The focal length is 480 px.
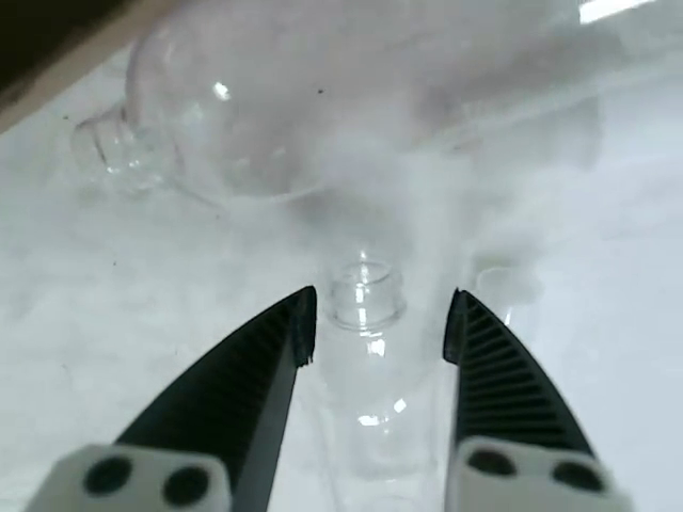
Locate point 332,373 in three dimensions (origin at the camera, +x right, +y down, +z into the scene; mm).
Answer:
(-1, 44, 171)

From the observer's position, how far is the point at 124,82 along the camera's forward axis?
12.5 centimetres

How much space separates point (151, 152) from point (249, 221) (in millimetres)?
32

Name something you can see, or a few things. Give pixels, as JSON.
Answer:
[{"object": "clear bottle", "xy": [365, 293]}]

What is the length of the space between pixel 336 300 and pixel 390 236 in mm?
28

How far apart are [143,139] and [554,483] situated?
121 millimetres

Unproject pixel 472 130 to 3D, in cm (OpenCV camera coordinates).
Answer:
(3.7, -3.2, 13.2)

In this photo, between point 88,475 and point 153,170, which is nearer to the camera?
point 88,475

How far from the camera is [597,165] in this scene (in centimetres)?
13.6

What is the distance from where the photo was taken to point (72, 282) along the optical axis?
149mm

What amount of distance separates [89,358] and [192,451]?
0.099 meters

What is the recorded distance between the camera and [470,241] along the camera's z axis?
147mm

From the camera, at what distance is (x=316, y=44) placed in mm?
121

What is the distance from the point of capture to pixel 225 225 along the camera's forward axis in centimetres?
14.3

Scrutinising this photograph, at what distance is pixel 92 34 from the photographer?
0.389 ft

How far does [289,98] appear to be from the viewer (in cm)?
12.7

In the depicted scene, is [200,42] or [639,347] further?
[639,347]
